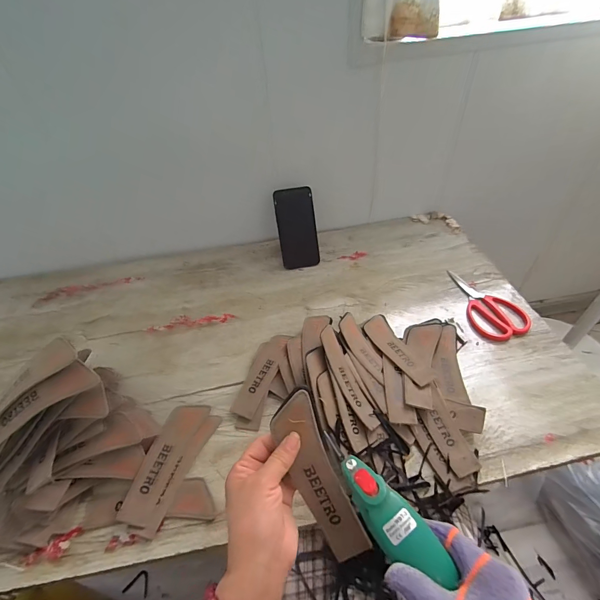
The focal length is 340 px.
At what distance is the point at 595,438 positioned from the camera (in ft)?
1.527

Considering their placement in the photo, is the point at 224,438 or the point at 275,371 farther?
the point at 275,371

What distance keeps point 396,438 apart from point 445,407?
0.090 metres

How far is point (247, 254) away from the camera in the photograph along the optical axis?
0.816 meters

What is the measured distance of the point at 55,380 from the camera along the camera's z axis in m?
0.392

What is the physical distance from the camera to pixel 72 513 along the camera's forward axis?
43.1 cm

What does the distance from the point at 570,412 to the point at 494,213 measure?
2.548 feet

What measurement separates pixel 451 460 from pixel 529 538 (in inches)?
25.51

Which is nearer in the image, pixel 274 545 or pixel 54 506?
pixel 274 545

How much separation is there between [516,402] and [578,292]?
3.126ft

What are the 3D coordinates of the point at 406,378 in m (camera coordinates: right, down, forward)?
(0.163, 0.120, 0.515)

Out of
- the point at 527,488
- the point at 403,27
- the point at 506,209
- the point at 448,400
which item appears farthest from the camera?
the point at 506,209

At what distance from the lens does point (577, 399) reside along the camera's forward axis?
1.655 feet

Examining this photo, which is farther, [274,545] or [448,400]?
[448,400]

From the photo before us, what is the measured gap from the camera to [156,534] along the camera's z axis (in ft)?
1.350

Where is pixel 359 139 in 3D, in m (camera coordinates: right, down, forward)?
(0.126, -0.339, 0.710)

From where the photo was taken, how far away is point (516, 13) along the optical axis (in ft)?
2.351

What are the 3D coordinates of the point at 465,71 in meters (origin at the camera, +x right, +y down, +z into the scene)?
(0.331, -0.457, 0.674)

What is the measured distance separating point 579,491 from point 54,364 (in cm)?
104.7

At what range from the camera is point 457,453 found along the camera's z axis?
453 millimetres

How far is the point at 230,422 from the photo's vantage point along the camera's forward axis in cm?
51.0

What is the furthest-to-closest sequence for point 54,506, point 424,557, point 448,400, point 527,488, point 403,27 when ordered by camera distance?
point 527,488, point 403,27, point 448,400, point 54,506, point 424,557

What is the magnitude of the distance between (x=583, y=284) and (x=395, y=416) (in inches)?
42.98
